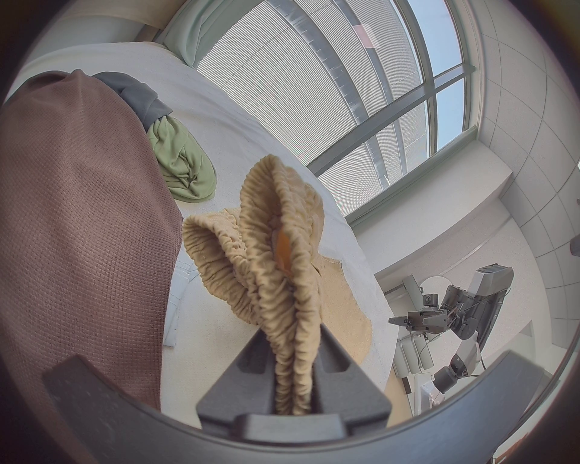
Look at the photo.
Which is the closer of the two, pixel 243,142 or pixel 370,231?
Answer: pixel 243,142
Measure pixel 243,142 to pixel 405,187, straight line. No need to be exact.
Answer: roughly 7 feet
Distance of pixel 405,187 from the lens? No need to be exact.
Answer: roughly 6 feet
Check whether the distance from the camera to pixel 416,190 is below 2 feet.
Answer: no
Estimate the true distance between pixel 416,190 and pixel 317,114. No need to be exact.
Answer: roughly 5 feet
